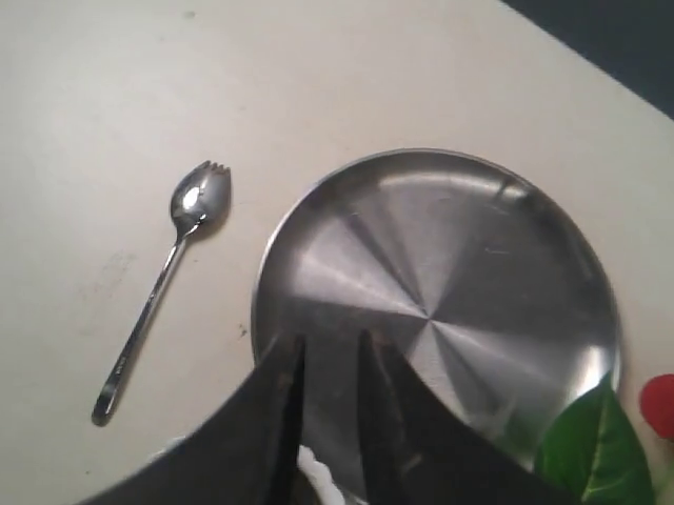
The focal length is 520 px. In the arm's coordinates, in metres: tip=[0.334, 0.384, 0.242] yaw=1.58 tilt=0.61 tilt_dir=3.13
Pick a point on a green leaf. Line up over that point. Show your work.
Green leaf: at (595, 447)
Spot straight below the gripper: (320, 366)
Offset right in the image ≈ 0.161 m
Offset up in the image ≈ -0.042 m
Image right, in the arm's axes = (cos(yaw), sin(yaw)) = (cos(1.58), sin(1.58)) = (-0.009, 1.000)
Image up, in the arm's axes = (-sin(yaw), cos(yaw)) = (-1.000, -0.009)
Move = offset right * image right + offset up * image up = 0.161 * (-0.009, 1.000) + (-0.042) * (-1.000, -0.009) = (0.041, 0.161) m
Target = tip + move = (0.334, 0.384) + (0.041, 0.161) = (0.375, 0.545) m
Distance to move = sqrt(0.041^2 + 0.161^2) = 0.166 m
Lined up before the move (within 0.02 m)? 0.166 >= 0.02, so no
